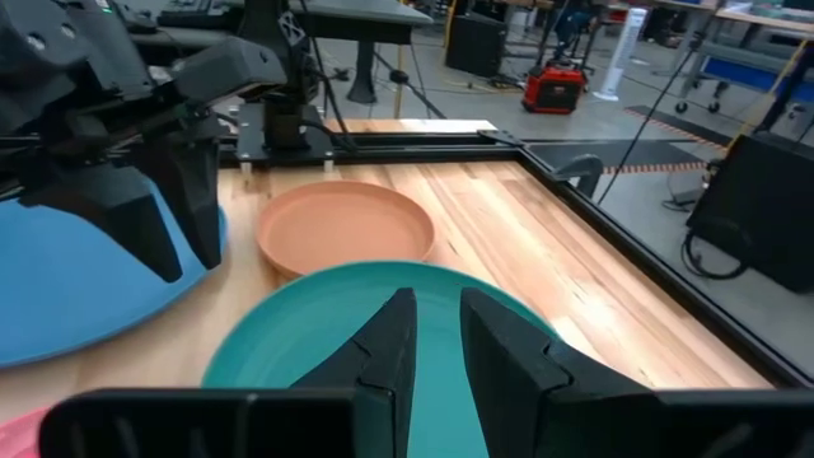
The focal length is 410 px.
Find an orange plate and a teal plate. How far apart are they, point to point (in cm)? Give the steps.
Orange plate: pixel (335, 223), depth ≈ 46.5 cm
Teal plate: pixel (298, 326), depth ≈ 31.7 cm
Difference in the image plane ≈ 8.2 cm
Depth difference = 46.5 − 31.7 = 14.8 cm
Total distance = √(difference in the image plane² + depth difference²) = √(8.2² + 14.8²) = 16.9 cm
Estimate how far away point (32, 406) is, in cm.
25.7
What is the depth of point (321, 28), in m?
0.902
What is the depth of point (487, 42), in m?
4.092
